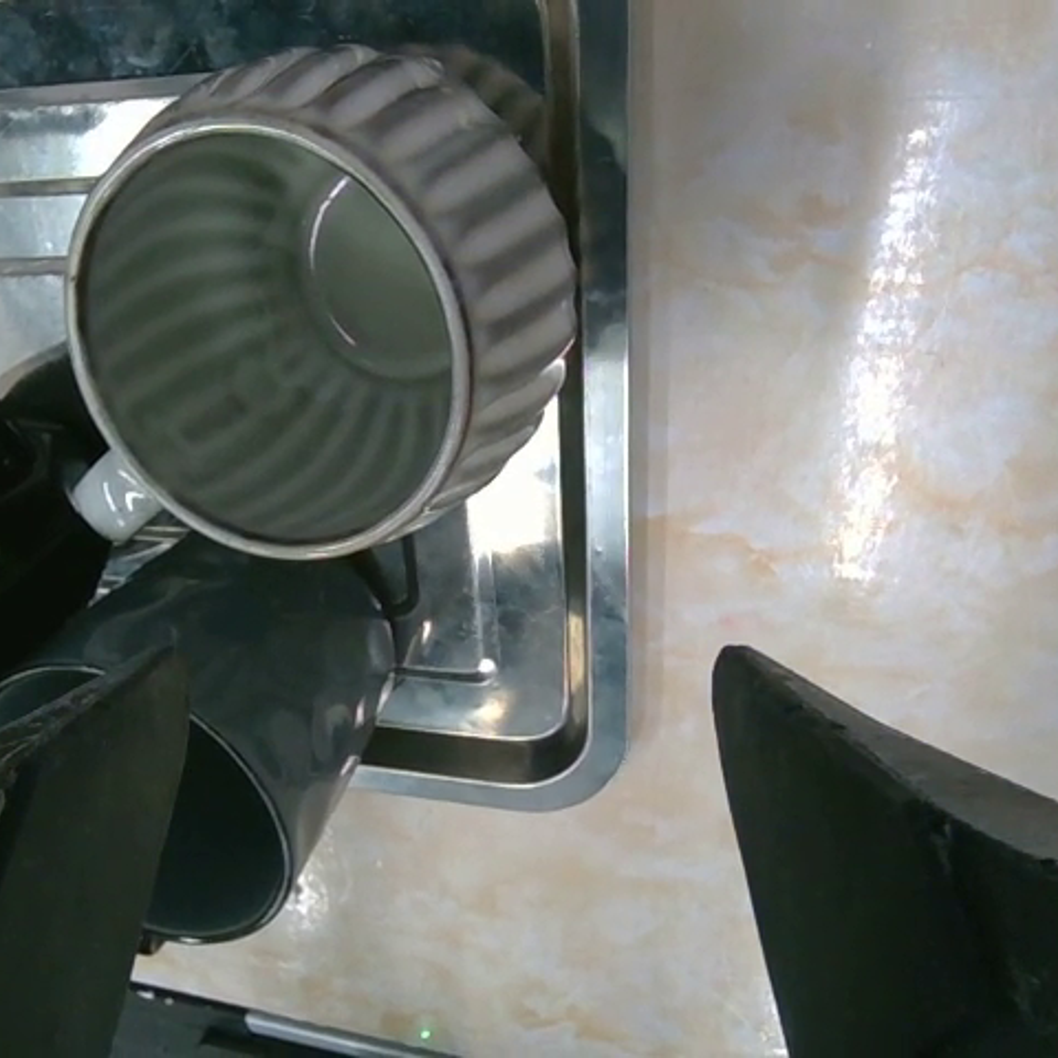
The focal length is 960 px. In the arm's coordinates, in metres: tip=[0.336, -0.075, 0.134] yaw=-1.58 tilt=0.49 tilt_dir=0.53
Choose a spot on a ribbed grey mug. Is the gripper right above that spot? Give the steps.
Ribbed grey mug: pixel (320, 276)
Spot straight below the gripper: (573, 427)
Offset right in the picture ≈ -0.068 m
Offset up in the picture ≈ 0.035 m
Picture right, in the arm's axes = (cos(yaw), sin(yaw)) = (cos(-1.58), sin(-1.58)) = (-0.009, -1.000)
Picture up, in the arm's axes = (-sin(yaw), cos(yaw)) = (1.000, -0.009)
Move = offset right × picture right + offset up × picture up = -0.068 × (-0.009, -1.000) + 0.035 × (1.000, -0.009) = (0.036, 0.068) m
Target = tip + move = (0.336, -0.075) + (0.036, 0.068) = (0.372, -0.007) m
Distance to move = √(0.036² + 0.068²) = 0.077 m
Lined up (within 0.02 m)? 0.077 ≥ 0.02, so no
